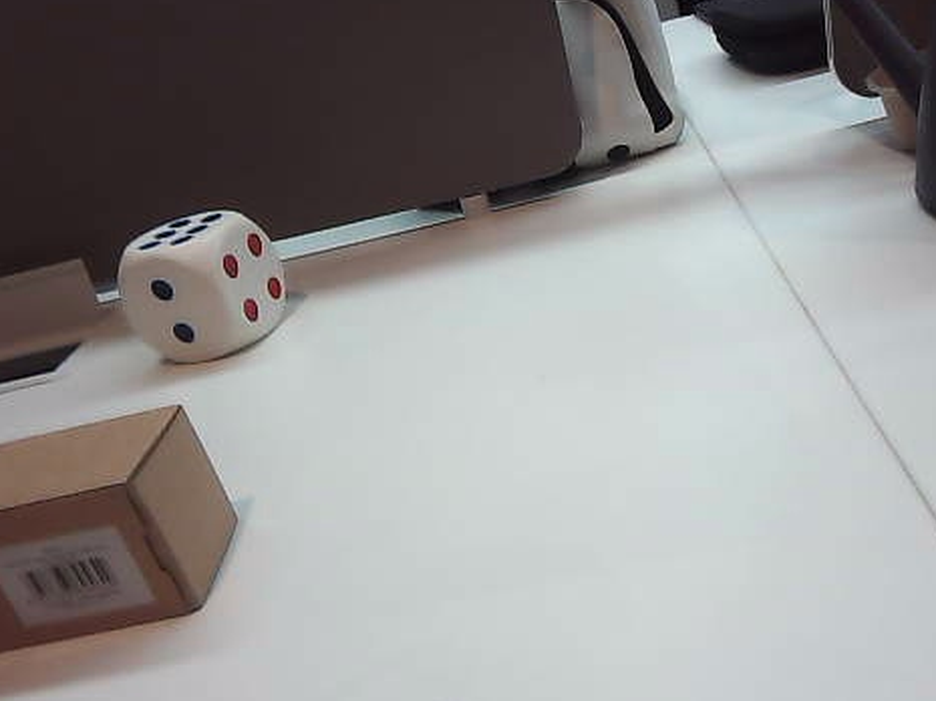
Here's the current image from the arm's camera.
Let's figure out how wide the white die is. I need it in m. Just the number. 0.106
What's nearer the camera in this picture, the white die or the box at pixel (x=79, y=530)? box
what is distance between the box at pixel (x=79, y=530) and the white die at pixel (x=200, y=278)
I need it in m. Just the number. 0.265
